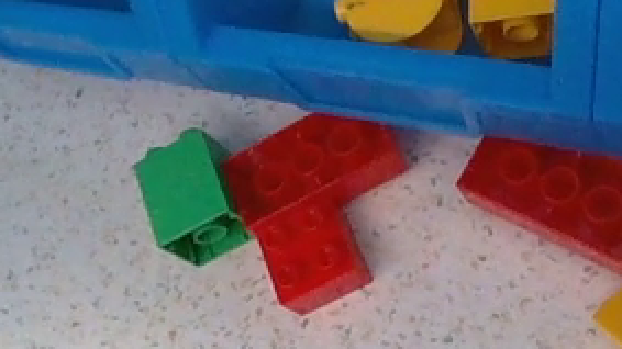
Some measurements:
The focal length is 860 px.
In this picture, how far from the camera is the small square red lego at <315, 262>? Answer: About 12.2 in.
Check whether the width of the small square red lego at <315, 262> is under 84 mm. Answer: Yes.
